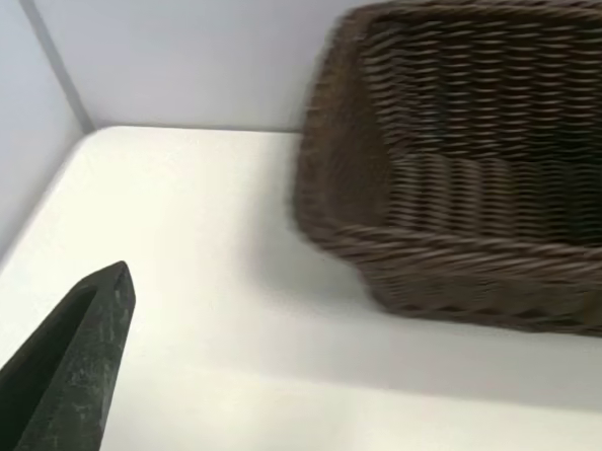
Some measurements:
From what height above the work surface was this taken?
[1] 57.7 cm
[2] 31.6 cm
2

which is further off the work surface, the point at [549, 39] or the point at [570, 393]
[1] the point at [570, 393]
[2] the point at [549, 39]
2

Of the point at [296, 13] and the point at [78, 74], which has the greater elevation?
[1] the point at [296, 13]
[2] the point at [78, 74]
1

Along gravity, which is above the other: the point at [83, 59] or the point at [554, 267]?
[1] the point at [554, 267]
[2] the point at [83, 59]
1

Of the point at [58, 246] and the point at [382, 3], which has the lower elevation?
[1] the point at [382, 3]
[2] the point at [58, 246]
2

